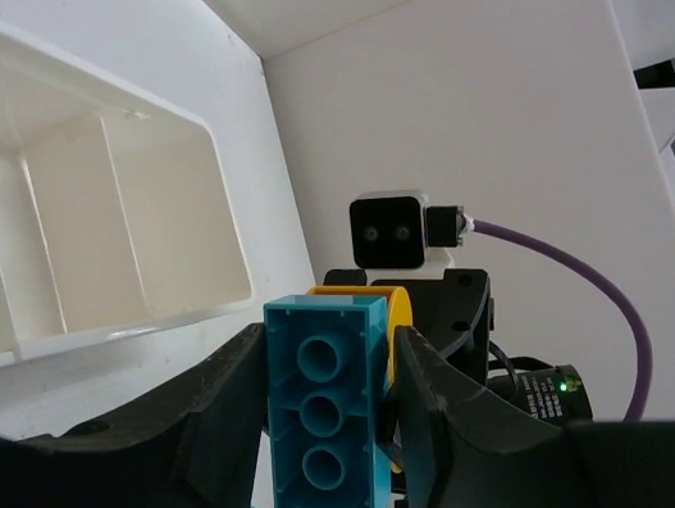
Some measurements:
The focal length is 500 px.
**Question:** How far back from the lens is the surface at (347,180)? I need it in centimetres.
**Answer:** Approximately 84.4 cm

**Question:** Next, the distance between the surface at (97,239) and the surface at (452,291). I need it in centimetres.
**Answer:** Approximately 21.1 cm

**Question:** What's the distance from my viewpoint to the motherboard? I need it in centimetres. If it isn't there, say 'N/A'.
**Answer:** N/A

